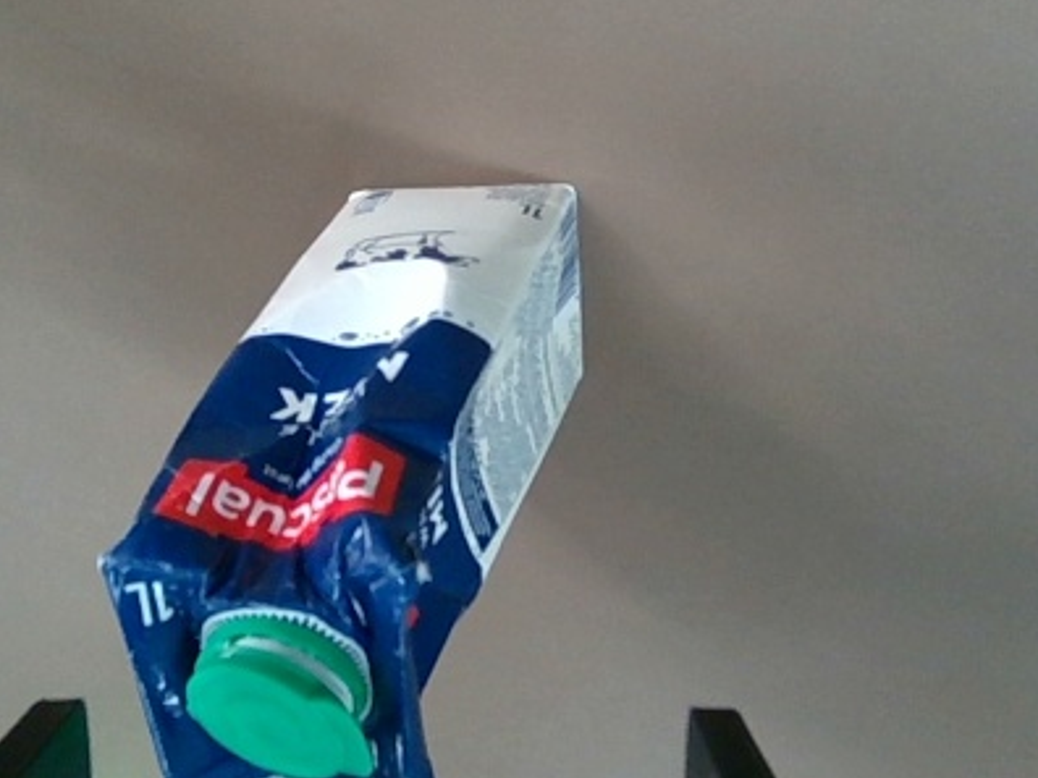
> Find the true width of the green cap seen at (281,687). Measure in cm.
3.1 cm
